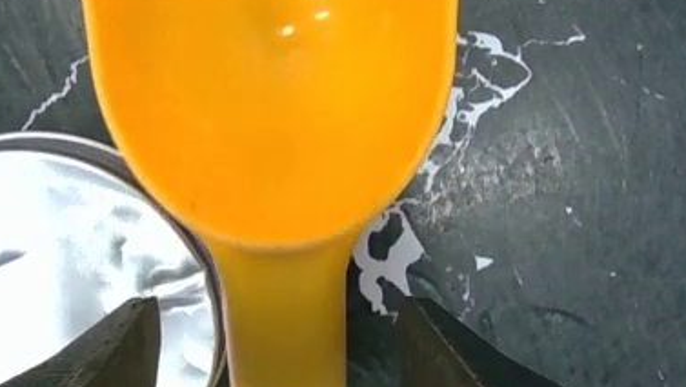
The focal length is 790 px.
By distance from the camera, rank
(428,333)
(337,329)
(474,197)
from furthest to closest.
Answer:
(474,197)
(337,329)
(428,333)

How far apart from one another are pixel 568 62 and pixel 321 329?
0.258 feet

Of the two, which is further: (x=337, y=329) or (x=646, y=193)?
(x=646, y=193)

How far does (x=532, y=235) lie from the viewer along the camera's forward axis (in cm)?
18.2

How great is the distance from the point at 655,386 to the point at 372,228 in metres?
0.080

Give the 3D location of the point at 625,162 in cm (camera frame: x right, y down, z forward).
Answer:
(6.2, -0.7, 17.9)

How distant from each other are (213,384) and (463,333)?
76 mm

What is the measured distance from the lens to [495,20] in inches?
6.65

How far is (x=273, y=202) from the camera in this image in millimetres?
133

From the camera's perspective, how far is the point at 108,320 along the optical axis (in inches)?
5.04

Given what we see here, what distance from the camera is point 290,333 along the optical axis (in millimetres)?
146

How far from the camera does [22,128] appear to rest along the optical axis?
0.550 feet

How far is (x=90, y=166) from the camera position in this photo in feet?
0.525

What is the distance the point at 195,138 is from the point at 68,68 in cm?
5.0

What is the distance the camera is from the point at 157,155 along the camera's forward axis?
13.0 cm

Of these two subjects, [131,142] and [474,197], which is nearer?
[131,142]

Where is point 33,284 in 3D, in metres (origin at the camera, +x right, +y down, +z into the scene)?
(-0.067, 0.020, 0.166)

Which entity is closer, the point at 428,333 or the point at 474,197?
the point at 428,333

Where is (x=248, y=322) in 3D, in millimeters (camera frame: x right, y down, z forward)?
(-18, 24, 144)

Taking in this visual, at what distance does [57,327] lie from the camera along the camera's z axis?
6.65 inches

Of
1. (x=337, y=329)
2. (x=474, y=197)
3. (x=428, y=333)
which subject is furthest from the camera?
(x=474, y=197)

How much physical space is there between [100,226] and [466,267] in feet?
0.269

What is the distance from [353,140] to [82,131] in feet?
0.222
